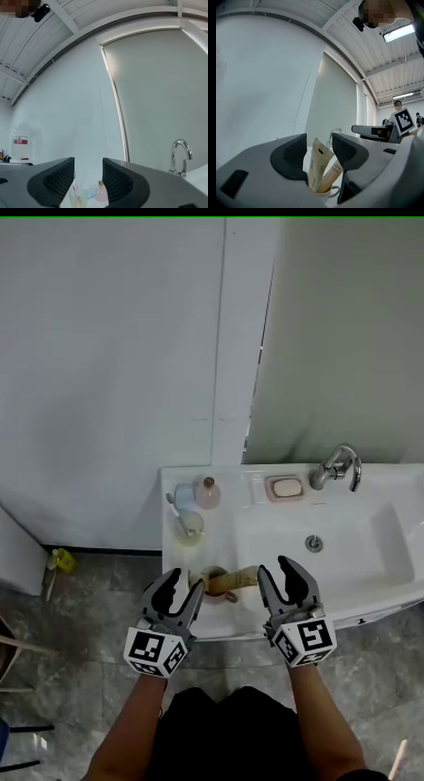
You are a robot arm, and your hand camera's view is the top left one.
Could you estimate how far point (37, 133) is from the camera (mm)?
around 784 millimetres

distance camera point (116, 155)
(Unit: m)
around 0.417 metres

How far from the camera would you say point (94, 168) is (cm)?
around 41.5 centimetres

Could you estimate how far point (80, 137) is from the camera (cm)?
around 54.9 centimetres

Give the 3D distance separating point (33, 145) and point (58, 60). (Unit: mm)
around 1597 millimetres

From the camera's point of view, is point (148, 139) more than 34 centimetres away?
yes

